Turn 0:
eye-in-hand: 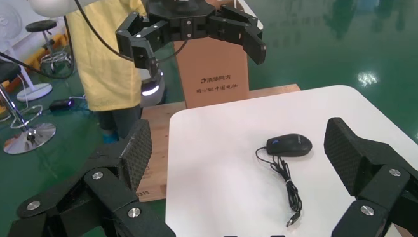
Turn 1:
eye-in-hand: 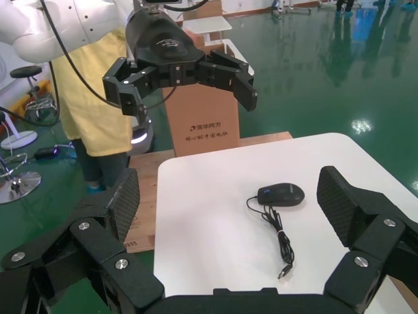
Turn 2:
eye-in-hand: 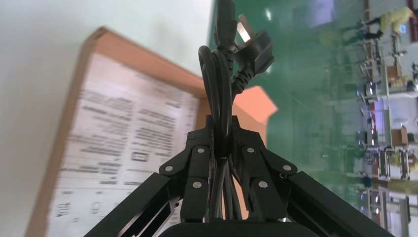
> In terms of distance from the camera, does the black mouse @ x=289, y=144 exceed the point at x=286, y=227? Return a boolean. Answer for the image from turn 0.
true
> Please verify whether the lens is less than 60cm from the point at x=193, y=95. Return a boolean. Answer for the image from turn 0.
false
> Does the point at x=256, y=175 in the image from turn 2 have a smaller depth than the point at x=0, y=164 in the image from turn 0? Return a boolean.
true
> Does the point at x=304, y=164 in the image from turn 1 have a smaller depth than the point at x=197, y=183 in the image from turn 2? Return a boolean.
false
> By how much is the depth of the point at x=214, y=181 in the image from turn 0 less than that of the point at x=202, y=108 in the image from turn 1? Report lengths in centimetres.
66.3
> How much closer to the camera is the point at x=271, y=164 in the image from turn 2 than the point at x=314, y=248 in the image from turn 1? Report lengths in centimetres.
36.4
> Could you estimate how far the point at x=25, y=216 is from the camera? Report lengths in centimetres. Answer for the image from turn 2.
17.3
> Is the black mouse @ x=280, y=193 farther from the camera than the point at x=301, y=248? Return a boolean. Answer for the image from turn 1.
true
